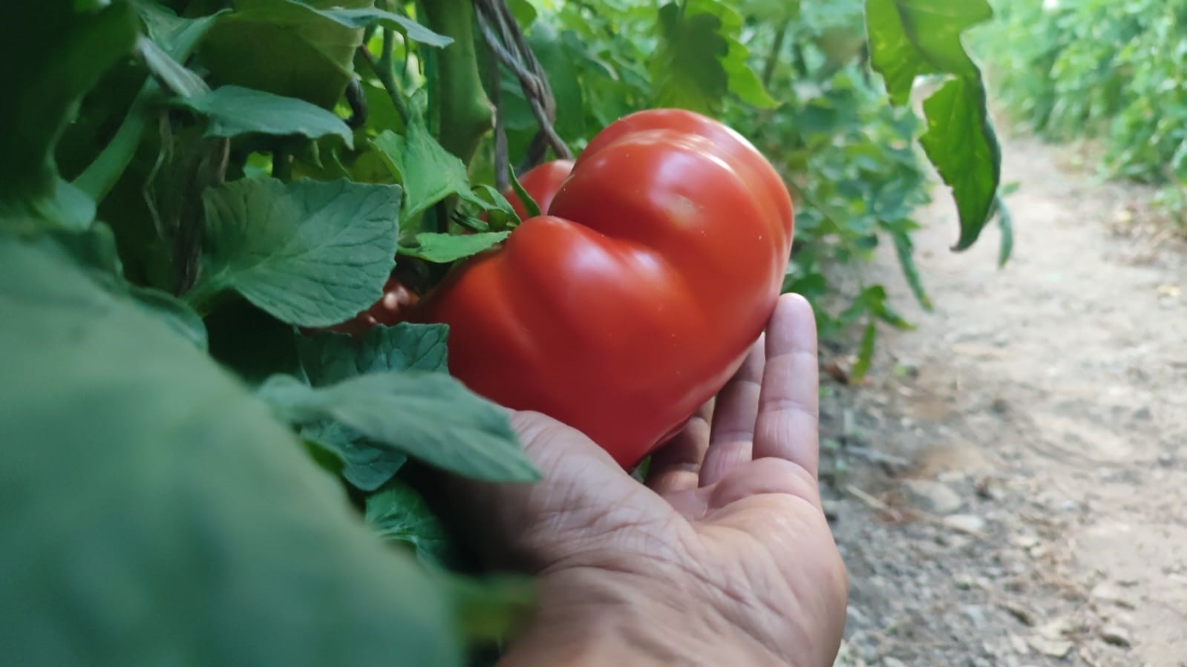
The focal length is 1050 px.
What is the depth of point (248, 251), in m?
0.234
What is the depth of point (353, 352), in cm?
26.3
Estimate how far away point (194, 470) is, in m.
0.127
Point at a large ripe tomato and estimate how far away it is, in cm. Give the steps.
Pixel: (627, 284)
Opposite edges: (491, 398), (766, 162)
Apparent span = sqrt((766 - 491)^2 + (398 - 162)^2) = 362 px
Physical span ≈ 11.0 cm
Distance = focal length * physical span / apparent span = 1050 * 11.0 / 362 = 31.9 cm
